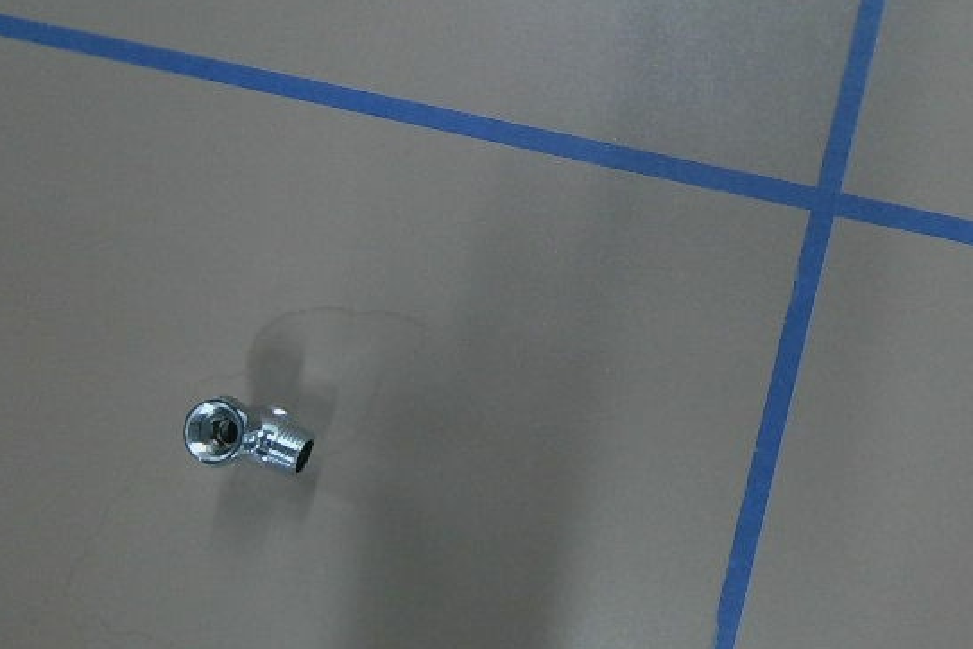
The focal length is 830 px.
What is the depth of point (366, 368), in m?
0.36
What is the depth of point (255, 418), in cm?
32.3
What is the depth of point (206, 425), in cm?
31.8
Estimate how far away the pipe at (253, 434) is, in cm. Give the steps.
True size ≈ 4.8 cm
Edges: (183, 428), (311, 440)
Size in the image = sqrt((311 - 183)^2 + (440 - 428)^2) = 129 px
Distance = focal length * true size / size in the image = 830 * 4.8 / 129 = 30.9 cm
